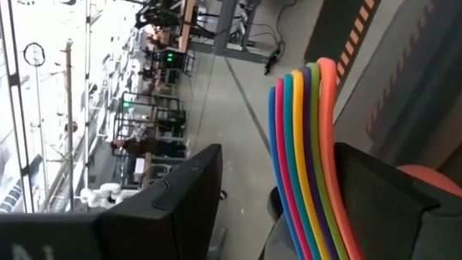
Prompt: distance left right from fingers to the stacked cup rims seen at (305,159)?
Response: Right: 8 millimeters.

Prompt: depth from camera for the stacked cup rims seen at (305,159)
Response: 95 millimeters.

